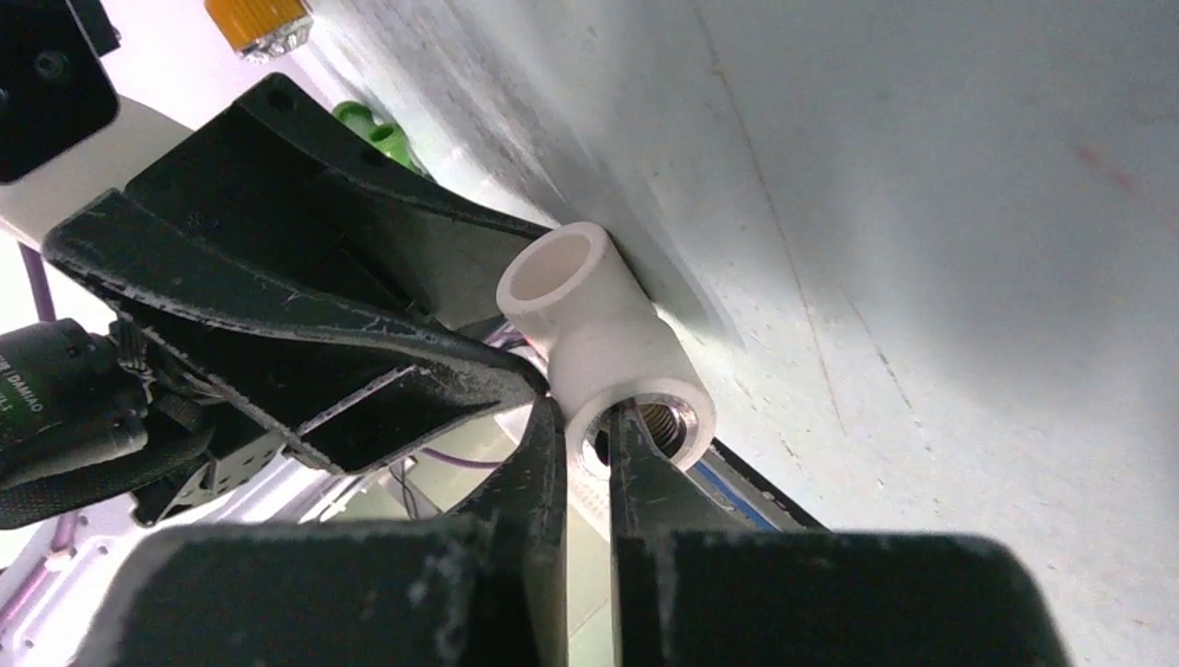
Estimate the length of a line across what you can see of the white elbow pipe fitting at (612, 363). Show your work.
Actual size ≈ 3.2 cm
Endpoints: (553, 396), (671, 331)
Size in the image = √((671 - 553)² + (396 - 331)²) = 135 px
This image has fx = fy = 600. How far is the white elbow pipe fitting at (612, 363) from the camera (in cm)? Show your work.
Distance = focal length × actual size / size in the image = 600 × 3.2 / 135 = 14.2 cm
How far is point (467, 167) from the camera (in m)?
0.252
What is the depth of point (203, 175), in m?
0.172
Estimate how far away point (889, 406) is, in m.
0.097
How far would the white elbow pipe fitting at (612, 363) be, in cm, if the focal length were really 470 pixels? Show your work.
Distance = focal length × actual size / size in the image = 470 × 3.2 / 135 = 11.1 cm
